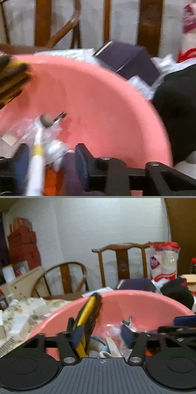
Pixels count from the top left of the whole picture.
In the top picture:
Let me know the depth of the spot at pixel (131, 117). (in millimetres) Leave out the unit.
230
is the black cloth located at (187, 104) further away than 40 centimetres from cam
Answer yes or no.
no
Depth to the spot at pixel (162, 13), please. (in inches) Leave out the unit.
35.2
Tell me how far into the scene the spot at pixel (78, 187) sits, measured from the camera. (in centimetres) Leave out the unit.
16.2
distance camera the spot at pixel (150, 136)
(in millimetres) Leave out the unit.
195
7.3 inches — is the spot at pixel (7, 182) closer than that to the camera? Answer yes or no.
yes
